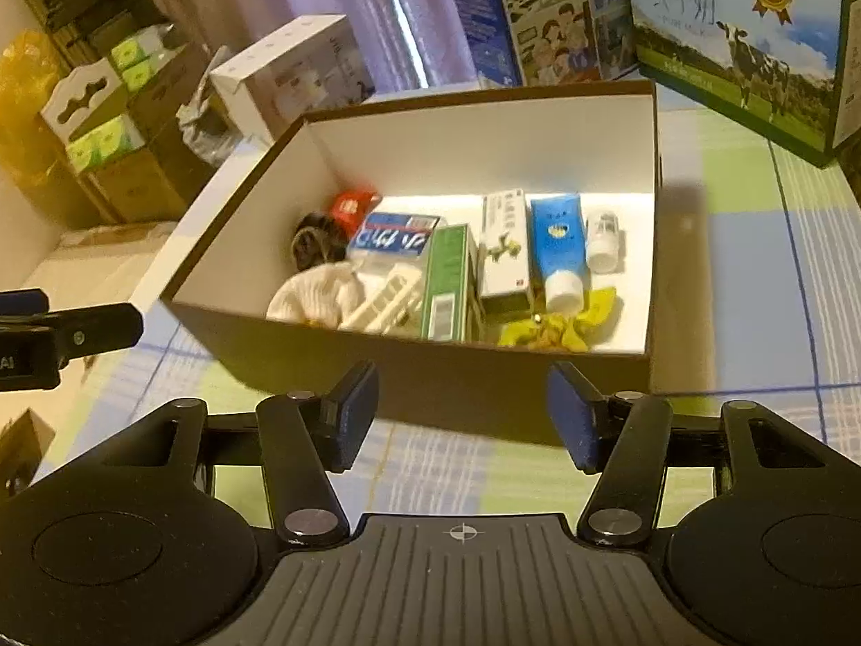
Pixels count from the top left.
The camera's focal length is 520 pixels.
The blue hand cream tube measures 4 centimeters across.
